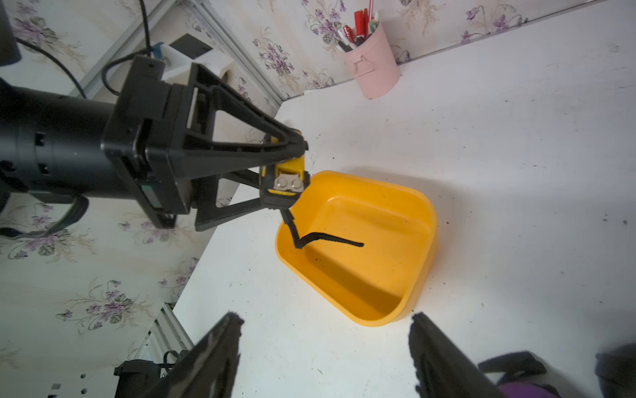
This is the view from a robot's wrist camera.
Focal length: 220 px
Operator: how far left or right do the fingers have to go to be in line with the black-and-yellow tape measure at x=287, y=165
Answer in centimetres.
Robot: Best guess: 2.6 centimetres left.
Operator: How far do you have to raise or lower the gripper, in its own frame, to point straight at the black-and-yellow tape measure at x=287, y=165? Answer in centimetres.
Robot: It's 3.3 centimetres up.
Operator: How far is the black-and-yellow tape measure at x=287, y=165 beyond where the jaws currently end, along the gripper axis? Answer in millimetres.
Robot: About 100 millimetres.
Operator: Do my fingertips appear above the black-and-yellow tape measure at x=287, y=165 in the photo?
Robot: No.
